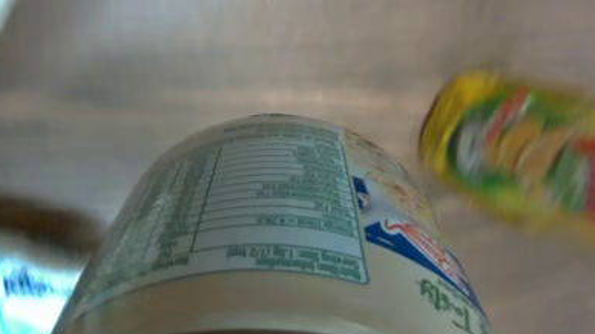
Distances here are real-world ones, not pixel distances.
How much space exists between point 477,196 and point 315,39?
104mm

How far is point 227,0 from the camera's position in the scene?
20.3cm

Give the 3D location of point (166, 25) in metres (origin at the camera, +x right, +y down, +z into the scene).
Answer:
(-0.052, -0.056, 0.197)

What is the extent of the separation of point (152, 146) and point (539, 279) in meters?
0.285

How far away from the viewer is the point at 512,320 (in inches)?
14.21

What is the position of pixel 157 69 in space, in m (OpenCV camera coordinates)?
(-0.057, -0.040, 0.201)

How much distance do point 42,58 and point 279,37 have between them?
9.6 centimetres

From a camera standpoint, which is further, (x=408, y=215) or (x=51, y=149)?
(x=51, y=149)

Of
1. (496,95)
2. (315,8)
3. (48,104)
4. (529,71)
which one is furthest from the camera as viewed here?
(529,71)

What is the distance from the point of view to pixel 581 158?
19.4cm

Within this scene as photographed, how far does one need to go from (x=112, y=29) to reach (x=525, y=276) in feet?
0.997

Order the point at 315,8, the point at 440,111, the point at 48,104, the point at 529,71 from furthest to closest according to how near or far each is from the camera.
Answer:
the point at 529,71 → the point at 440,111 → the point at 315,8 → the point at 48,104

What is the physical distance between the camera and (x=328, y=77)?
0.769 feet

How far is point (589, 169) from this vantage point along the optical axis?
19.0cm

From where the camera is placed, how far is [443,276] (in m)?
0.069

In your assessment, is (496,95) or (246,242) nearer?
(246,242)

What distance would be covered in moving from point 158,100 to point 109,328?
0.523 feet

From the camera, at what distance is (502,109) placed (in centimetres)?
23.3

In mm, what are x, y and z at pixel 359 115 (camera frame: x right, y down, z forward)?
(30, -25, 248)

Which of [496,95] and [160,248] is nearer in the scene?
[160,248]

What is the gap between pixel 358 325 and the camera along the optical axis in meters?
0.055

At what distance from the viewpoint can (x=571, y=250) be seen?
1.167ft
